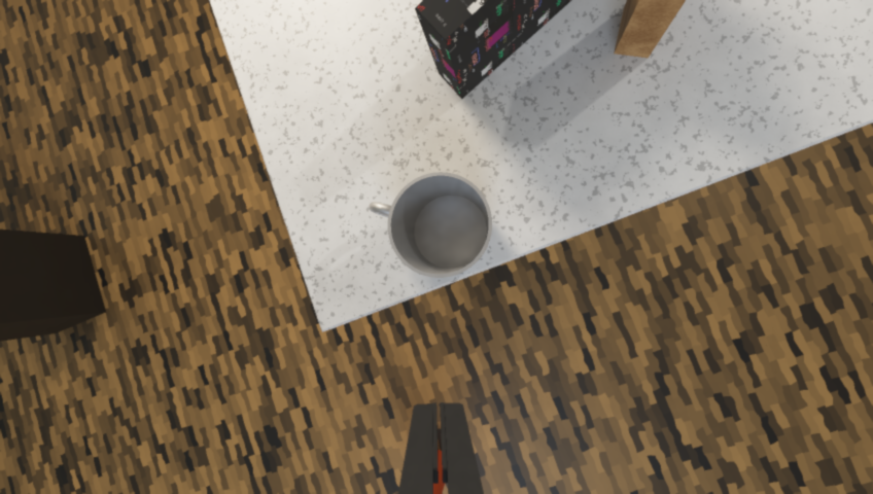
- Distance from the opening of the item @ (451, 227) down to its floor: 0.067 m
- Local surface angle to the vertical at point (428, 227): 90 deg
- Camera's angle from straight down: 10 deg
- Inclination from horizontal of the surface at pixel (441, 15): 0 deg
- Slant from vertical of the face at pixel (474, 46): 0 deg
